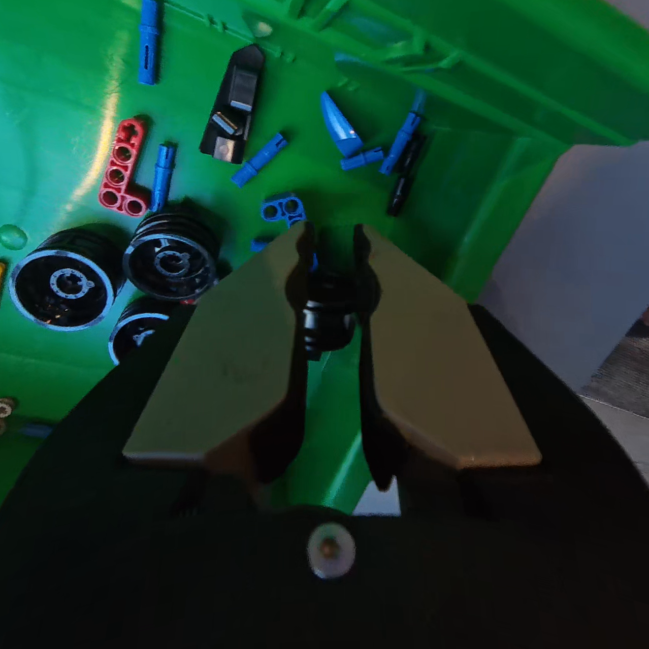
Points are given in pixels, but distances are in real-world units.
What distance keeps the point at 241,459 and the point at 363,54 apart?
0.089 m

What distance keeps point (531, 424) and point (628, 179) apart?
16.1 cm

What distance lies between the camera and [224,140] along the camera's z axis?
13.1 centimetres

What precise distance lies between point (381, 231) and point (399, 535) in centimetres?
12.7

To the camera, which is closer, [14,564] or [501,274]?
[14,564]

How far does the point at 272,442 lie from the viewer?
0.243 feet

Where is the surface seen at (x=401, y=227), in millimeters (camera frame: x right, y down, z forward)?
(30, -39, 154)

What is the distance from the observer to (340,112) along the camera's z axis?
0.132 metres

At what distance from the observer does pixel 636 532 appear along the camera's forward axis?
2.31 inches

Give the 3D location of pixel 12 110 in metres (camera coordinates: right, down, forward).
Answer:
(-0.100, -0.070, 0.125)

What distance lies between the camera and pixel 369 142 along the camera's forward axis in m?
0.144

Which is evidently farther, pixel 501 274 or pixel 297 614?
pixel 501 274

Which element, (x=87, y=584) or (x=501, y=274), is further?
(x=501, y=274)

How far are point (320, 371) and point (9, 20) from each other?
16.8 centimetres

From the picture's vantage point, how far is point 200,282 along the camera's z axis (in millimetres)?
152

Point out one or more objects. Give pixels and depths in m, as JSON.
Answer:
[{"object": "small black wheel", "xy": [325, 310], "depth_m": 0.146}, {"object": "red L-shaped beam", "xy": [122, 168], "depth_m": 0.130}]

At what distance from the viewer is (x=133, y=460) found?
0.069 metres

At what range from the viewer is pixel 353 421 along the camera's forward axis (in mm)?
162
